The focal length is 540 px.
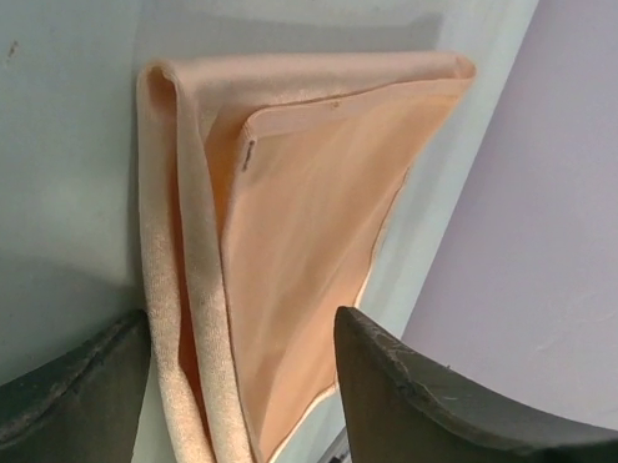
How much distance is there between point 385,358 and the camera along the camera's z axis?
104 millimetres

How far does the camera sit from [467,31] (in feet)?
1.213

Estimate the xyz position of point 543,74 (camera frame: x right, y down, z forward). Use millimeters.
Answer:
(270, -183, 673)

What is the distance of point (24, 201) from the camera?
0.095 m

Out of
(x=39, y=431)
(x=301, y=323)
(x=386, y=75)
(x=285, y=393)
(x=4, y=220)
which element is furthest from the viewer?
(x=285, y=393)

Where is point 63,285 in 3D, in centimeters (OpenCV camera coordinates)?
(-5.4, 1.2, 11.2)

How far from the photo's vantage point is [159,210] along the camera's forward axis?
0.405 ft

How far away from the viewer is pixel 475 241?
739mm

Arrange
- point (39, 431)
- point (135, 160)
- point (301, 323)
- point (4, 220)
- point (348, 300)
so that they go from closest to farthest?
point (39, 431), point (4, 220), point (135, 160), point (301, 323), point (348, 300)

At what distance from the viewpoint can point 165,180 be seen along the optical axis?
0.122m

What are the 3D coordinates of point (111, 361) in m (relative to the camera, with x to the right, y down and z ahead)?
(-0.042, 0.028, 0.110)

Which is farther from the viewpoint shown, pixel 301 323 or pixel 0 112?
pixel 301 323

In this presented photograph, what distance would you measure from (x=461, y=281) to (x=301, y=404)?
457mm

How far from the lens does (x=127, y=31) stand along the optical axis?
103 mm

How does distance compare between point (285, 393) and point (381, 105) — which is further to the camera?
point (285, 393)

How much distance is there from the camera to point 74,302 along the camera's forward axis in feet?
0.386

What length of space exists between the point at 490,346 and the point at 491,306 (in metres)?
0.057

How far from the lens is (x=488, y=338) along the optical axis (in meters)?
0.758

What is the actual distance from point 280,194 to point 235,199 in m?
0.036

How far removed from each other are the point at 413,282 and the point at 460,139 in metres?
0.181

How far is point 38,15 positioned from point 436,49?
266 mm

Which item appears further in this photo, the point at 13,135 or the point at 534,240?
the point at 534,240

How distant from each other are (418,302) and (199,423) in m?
0.666
